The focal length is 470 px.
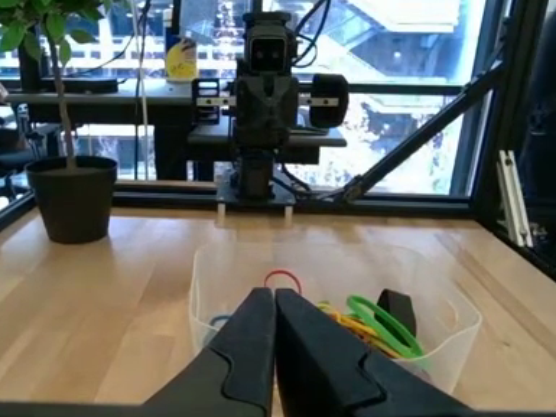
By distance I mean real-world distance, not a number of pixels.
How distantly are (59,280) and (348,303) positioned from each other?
12.38 inches

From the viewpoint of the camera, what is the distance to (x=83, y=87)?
117.0 cm

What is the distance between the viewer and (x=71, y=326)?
0.408 m

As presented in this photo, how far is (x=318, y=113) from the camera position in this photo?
1.946 feet

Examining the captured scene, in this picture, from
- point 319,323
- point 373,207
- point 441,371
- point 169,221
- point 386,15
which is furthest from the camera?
point 386,15

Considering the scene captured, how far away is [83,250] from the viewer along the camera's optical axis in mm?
573

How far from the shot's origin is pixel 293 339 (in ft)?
0.280

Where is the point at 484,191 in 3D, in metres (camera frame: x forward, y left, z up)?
(0.765, -0.314, 0.025)

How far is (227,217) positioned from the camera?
0.721 meters

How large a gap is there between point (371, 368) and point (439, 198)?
0.795m

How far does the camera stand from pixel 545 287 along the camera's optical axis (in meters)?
0.561

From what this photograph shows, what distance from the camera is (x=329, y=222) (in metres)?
0.728

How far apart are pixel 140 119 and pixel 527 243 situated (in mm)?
870

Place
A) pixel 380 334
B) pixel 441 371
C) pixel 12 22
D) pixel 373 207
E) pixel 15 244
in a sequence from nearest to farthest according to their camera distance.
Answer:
pixel 441 371
pixel 380 334
pixel 12 22
pixel 15 244
pixel 373 207

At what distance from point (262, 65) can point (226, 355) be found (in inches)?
21.31

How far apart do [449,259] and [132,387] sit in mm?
438

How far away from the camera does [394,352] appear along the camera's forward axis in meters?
0.358

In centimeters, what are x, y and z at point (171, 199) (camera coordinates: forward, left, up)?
(74.8, 17.5, 1.4)

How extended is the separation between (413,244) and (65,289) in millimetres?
453

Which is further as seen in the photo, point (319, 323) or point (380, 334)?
point (380, 334)

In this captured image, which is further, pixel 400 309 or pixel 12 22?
pixel 12 22

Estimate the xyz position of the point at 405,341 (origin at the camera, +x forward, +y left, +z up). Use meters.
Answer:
(0.373, -0.097, -0.103)

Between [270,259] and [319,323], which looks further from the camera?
[270,259]
